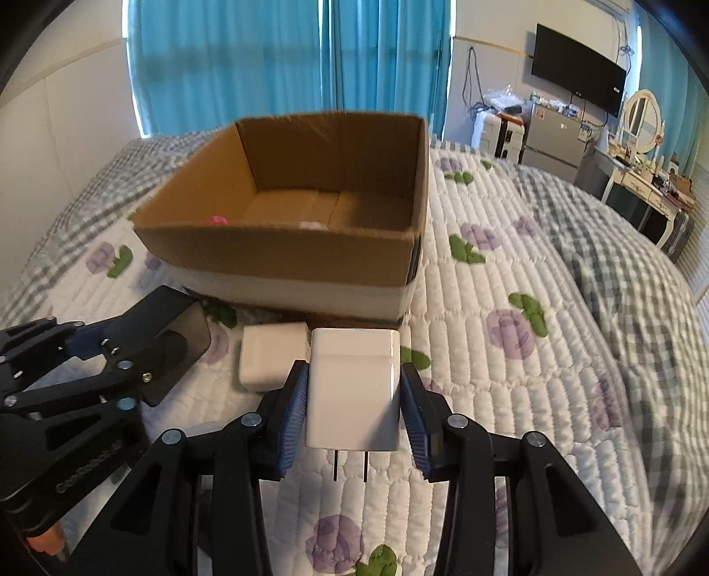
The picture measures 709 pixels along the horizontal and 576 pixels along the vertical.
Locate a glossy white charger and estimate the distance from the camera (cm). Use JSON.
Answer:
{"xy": [353, 395], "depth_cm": 9.9}

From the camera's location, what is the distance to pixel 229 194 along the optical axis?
0.273 m

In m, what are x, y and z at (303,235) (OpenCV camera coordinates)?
(-0.026, -0.032, 0.138)

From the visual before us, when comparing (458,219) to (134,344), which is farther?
(458,219)

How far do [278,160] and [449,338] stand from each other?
0.269m

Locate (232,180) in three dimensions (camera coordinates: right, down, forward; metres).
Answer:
(-0.140, -0.136, 0.273)

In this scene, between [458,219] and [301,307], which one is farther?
[458,219]

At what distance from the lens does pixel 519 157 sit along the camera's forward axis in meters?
1.245

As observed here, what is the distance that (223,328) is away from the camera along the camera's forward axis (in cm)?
23.0

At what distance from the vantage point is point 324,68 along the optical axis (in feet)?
4.862

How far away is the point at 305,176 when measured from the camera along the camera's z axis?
302 mm

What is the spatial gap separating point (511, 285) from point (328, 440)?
208 mm

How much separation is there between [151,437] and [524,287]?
0.347m

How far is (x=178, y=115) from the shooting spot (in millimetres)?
784

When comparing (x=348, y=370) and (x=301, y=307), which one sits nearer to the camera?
(x=348, y=370)

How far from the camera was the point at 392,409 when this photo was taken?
0.319 feet

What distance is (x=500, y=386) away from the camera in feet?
0.552

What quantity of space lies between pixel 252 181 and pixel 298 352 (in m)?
0.242
